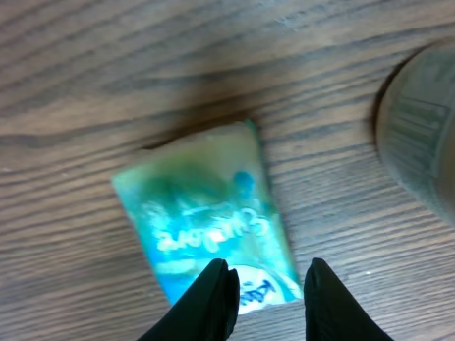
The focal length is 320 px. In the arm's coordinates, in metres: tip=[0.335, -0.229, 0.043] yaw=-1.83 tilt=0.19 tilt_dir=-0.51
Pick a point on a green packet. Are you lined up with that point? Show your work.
Green packet: at (194, 190)
Spot straight below the gripper: (253, 237)
Offset right in the picture ≈ -0.020 m
Offset up in the picture ≈ 0.018 m
Picture right, in the arm's axes = (cos(yaw), sin(yaw)) = (cos(-1.83), sin(-1.83)) = (-0.256, -0.967)
Picture up, in the arm's axes = (-sin(yaw), cos(yaw)) = (0.967, -0.256)
Move = offset right × picture right + offset up × picture up = -0.020 × (-0.256, -0.967) + 0.018 × (0.967, -0.256) = (0.023, 0.015) m
Target = tip + move = (0.335, -0.229) + (0.023, 0.015) = (0.358, -0.214) m
Length of the move = √(0.023² + 0.015²) = 0.027 m
Lined up (within 0.02 m)? 0.027 ≥ 0.02, so no
